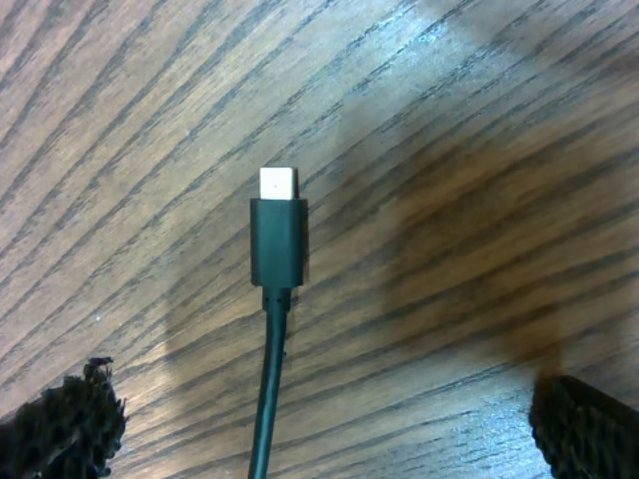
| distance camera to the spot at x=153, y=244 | 12 cm. |
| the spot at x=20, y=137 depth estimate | 12 cm. |
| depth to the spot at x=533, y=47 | 8 cm. |
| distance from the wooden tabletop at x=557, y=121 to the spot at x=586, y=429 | 6 cm. |
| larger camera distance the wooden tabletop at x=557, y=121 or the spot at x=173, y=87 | The spot at x=173, y=87. |
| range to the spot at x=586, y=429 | 8 cm. |
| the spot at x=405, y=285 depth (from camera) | 10 cm. |
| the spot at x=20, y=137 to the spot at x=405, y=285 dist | 11 cm. |
